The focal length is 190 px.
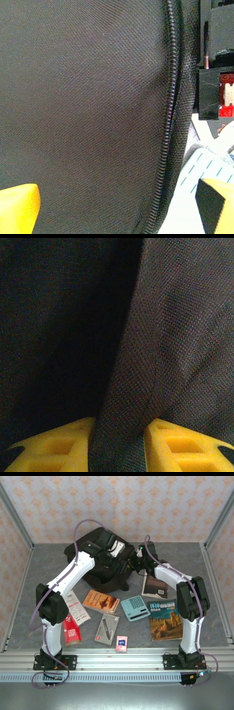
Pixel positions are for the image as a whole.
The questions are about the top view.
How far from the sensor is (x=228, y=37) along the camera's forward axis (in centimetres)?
7.7

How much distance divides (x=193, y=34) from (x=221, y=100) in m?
0.035

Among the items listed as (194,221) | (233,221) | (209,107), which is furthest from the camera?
(194,221)

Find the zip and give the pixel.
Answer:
(168, 122)

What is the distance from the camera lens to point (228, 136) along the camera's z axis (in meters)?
0.304

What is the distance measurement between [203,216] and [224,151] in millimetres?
250

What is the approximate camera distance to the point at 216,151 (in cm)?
30.0

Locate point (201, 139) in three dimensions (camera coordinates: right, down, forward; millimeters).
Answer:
(131, 35, 300)

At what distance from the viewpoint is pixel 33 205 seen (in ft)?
0.288

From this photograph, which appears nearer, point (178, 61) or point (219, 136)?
point (178, 61)

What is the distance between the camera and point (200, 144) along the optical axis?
0.299 meters

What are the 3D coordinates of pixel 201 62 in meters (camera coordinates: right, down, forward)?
(0.041, -0.027, 0.094)

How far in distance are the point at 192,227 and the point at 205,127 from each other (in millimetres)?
150

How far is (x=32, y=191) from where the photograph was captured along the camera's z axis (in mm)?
87

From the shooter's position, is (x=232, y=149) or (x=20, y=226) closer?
(x=20, y=226)

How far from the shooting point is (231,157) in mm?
301

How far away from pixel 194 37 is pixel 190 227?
287 mm

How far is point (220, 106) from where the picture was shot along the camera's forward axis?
9.1 centimetres
